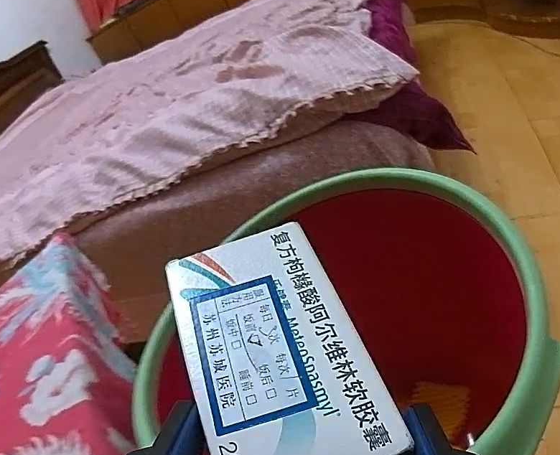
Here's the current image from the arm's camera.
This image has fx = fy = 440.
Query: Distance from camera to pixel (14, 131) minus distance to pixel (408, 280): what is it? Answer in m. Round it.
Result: 1.62
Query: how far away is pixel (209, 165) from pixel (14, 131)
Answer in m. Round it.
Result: 1.85
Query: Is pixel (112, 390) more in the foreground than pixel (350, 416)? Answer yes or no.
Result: no
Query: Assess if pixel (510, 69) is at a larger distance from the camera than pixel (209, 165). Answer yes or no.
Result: yes
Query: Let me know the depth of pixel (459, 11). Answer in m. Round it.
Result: 2.26
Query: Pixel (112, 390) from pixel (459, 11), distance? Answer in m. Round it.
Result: 2.69
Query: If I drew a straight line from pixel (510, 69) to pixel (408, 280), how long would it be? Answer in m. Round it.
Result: 1.68
